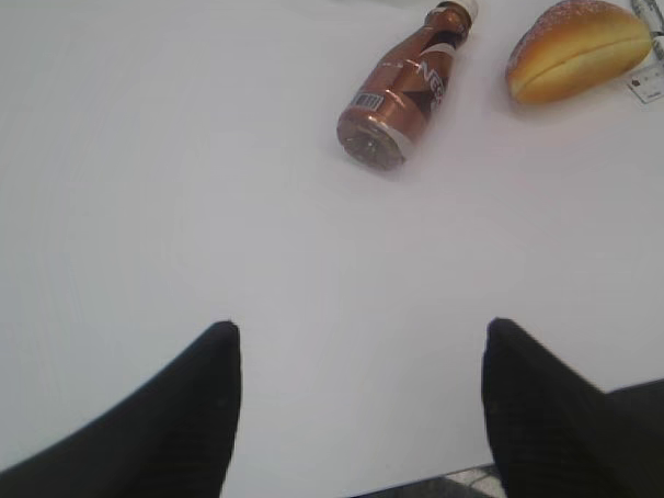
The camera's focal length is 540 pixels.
How much do the fingers need to go left or right to get in line with the bread?
1: 16 cm left
2: 16 cm right
2
If we only count the gripper's forward direction, how far is the bread from the fingertips?
1: 45 cm
2: 67 cm
3: 31 cm
3
Tell me whether the bread is above or below the gripper axis in the wrist view, and how far.
1: 5 cm up
2: 5 cm down
1
